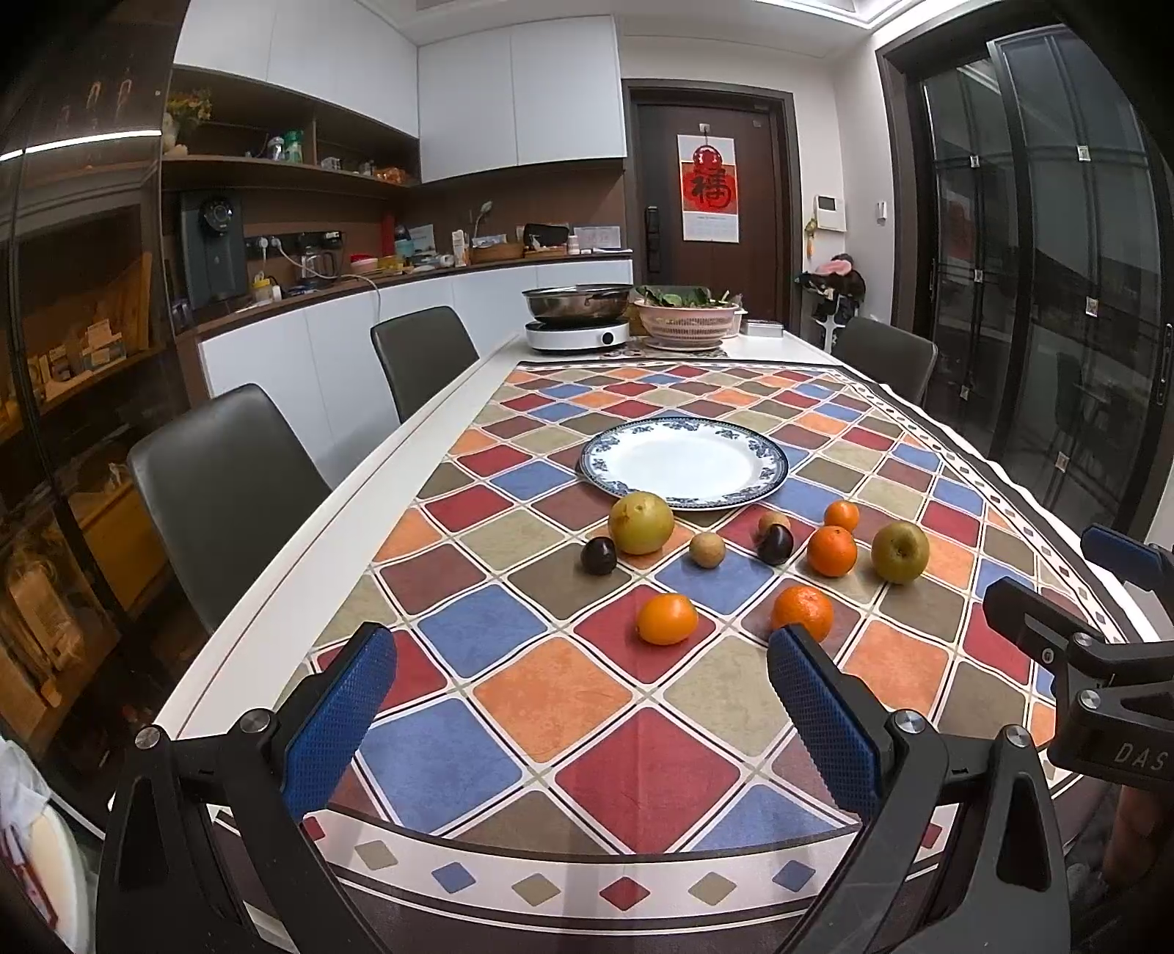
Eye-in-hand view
Operator: Relative to the green pear @ <899, 552>, tell me if the steel pan @ <578, 309> is right or left in the image.
Robot: left
Operator: In the camera's frame, what displacement brings the yellow pear @ <640, 522> to where the green pear @ <899, 552> is? Give left/right, up/down and forward/back. Use meters. Positive means right and up and forward.
Robot: (0.188, -0.023, -0.049)
Operator: Which side of the image would the empty blue-rimmed white plate @ <684, 463> move toward on its way to the green pear @ <899, 552>, the left or the right?
Robot: right
